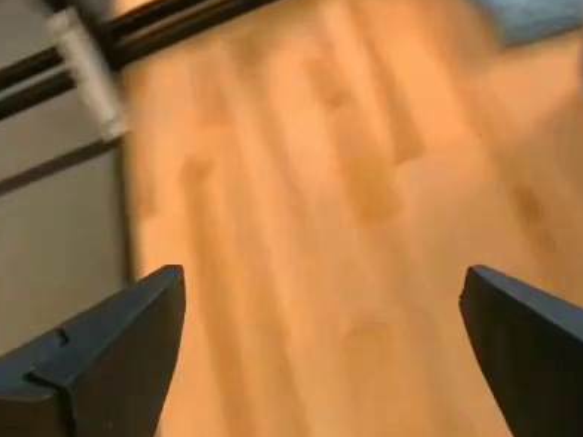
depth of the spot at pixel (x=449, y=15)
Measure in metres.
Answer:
About 0.527 m.
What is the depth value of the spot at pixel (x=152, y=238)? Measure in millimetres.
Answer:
About 533 mm.
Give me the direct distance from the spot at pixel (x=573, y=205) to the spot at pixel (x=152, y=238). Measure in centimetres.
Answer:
About 41.4 cm.
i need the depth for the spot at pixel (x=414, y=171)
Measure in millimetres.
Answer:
About 471 mm.
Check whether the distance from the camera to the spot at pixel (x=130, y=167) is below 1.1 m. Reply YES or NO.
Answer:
YES.
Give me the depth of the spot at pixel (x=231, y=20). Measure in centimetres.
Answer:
About 62.8 cm.
